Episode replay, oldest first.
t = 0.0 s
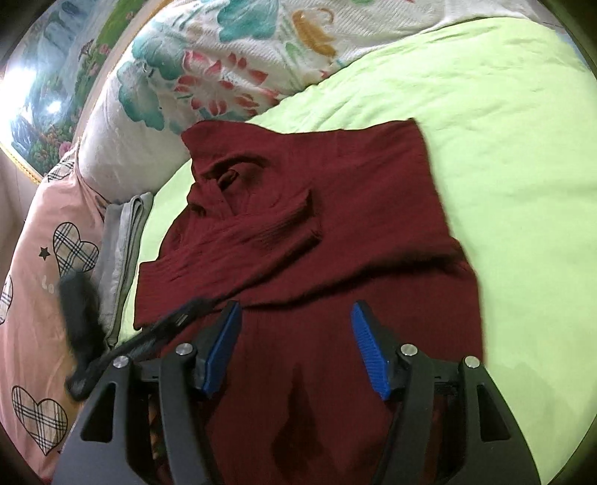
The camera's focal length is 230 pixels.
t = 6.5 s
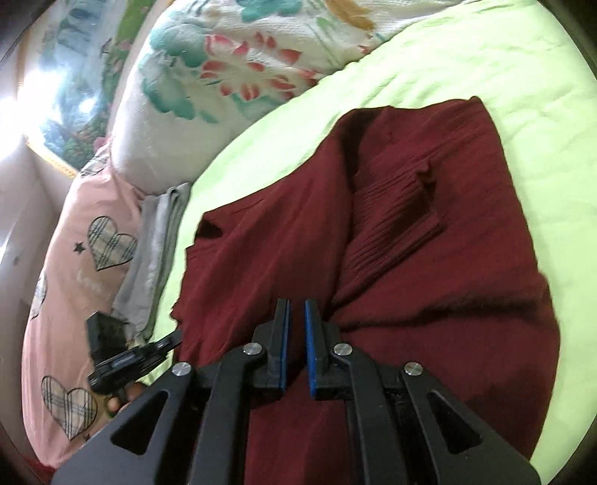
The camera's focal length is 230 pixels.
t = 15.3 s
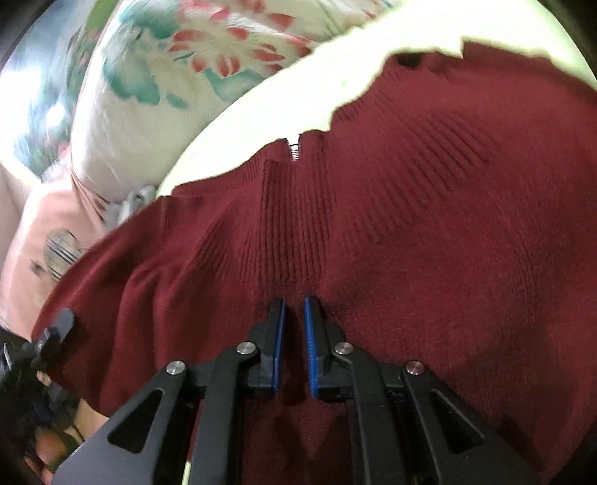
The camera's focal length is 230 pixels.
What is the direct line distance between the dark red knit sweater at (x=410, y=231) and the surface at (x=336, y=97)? 6.6 in
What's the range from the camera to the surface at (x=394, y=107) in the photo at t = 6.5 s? 7.4 in
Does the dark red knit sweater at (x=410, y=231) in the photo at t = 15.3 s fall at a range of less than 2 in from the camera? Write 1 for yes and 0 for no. 0
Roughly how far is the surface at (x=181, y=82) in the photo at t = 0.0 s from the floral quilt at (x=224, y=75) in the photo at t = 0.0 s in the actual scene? 3.9 in
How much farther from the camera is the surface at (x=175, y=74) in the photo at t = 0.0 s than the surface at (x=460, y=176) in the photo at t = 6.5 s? 8.6 in
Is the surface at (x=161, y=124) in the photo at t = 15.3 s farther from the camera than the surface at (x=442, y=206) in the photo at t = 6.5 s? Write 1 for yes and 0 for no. 1
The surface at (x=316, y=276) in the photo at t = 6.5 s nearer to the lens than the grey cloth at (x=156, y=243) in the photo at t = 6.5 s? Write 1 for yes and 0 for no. 1
